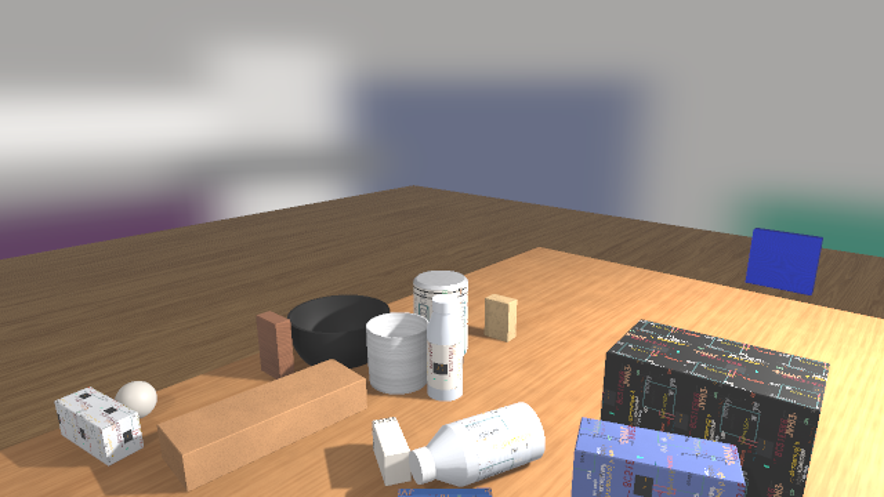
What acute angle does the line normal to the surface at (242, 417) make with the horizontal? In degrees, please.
90°
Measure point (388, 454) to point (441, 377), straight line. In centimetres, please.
15.5 cm
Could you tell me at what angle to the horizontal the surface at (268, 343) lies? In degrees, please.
90°
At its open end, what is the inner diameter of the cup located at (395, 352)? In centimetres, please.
7.5 cm
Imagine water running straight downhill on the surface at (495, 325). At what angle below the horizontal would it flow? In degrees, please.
90°
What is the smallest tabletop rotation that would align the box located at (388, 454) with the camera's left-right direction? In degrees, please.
72°
